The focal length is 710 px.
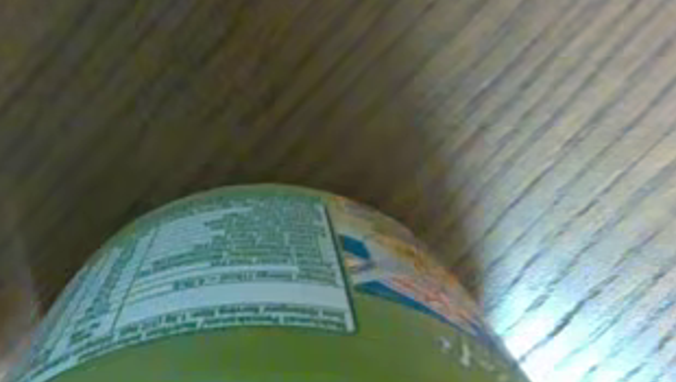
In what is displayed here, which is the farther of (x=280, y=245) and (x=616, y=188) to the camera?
(x=616, y=188)

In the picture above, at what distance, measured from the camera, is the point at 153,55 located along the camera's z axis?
0.322 feet

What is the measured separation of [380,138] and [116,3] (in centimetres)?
4.1

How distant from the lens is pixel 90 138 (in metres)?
0.100

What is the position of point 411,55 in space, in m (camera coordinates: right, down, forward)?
(0.010, -0.019, 0.101)

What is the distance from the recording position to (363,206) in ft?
0.344

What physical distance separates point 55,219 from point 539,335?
0.077m

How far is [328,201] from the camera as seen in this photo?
9.8 centimetres

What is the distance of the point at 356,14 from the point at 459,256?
0.039 meters

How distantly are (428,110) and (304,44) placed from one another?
0.78 inches

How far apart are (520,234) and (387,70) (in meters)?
0.032

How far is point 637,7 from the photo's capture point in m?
0.102

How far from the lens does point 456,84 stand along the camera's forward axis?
4.05 inches

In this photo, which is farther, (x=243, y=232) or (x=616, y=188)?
(x=616, y=188)

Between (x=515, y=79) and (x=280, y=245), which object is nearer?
(x=280, y=245)

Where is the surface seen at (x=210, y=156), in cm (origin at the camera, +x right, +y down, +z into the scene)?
(-1.9, -0.5, 10.2)

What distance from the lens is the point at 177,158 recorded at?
10.2 cm

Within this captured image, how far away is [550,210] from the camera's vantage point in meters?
0.109

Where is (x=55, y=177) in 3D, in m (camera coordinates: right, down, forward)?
(-0.042, -0.002, 0.101)

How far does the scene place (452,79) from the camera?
4.04 inches
